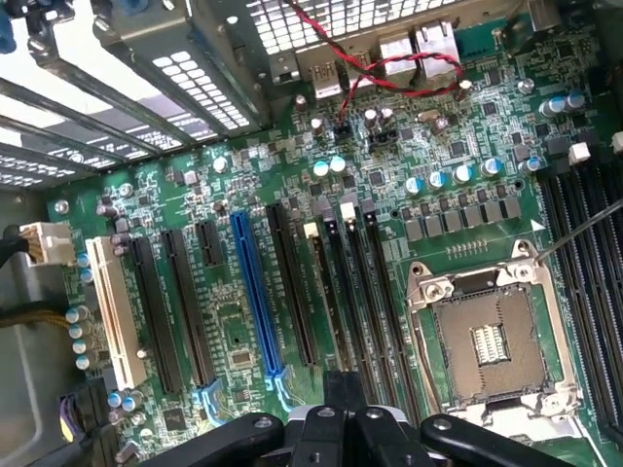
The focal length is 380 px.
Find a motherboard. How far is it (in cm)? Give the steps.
Location: (366, 243)
Opposite edges: (74, 243), (552, 240)
Size in the image = √((552 − 74)² + (243 − 240)²) = 478 px
Actual size ≈ 27.0 cm
Distance from the camera = focal length × actual size / size in the image = 380 × 27.0 / 478 = 21.5 cm
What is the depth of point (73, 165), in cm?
20.4
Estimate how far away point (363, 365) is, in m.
0.207
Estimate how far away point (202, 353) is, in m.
0.213
